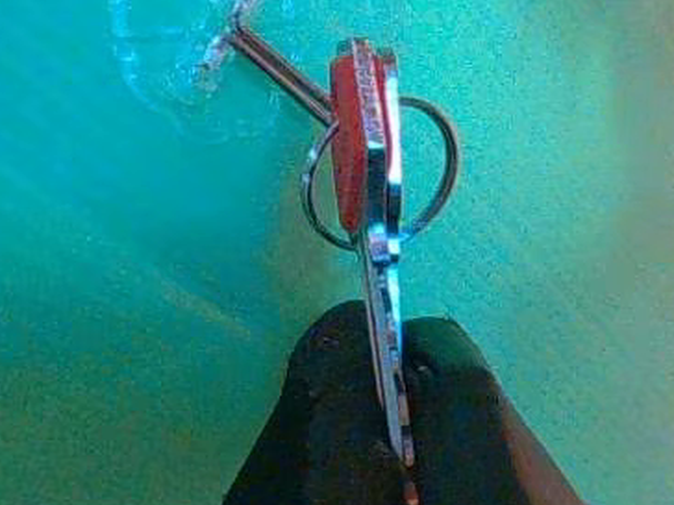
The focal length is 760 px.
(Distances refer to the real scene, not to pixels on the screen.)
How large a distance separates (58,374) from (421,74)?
2.84 inches

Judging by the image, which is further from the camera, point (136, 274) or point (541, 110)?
point (541, 110)

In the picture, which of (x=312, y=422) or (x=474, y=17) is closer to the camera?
(x=312, y=422)

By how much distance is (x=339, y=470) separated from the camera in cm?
6.7

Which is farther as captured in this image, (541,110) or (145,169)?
(541,110)

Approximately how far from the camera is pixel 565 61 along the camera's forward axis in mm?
147

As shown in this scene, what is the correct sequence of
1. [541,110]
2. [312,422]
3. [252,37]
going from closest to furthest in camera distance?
[312,422]
[252,37]
[541,110]

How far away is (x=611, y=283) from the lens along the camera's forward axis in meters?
0.158

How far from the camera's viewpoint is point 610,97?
0.158 metres

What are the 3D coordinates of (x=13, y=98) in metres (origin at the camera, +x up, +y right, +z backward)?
(0.017, -0.036, -0.082)

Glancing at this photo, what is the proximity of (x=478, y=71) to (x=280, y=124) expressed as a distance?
0.044 m

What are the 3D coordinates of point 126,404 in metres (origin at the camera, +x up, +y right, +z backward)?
(-0.019, -0.026, -0.091)

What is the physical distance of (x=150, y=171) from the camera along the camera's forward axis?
93 mm

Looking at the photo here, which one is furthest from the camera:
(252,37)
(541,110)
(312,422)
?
(541,110)

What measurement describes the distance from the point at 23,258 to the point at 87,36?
2.7 centimetres

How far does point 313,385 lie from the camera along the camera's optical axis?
78 millimetres

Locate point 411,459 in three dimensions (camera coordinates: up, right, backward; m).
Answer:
(-0.020, 0.007, -0.070)

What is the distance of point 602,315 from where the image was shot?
0.156 m

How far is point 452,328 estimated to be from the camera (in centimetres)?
8.6

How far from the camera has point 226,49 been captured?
3.91 inches

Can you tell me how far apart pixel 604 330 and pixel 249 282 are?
0.087m

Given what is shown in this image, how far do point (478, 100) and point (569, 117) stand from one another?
2.7 centimetres

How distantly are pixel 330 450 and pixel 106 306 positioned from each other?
1.42 inches
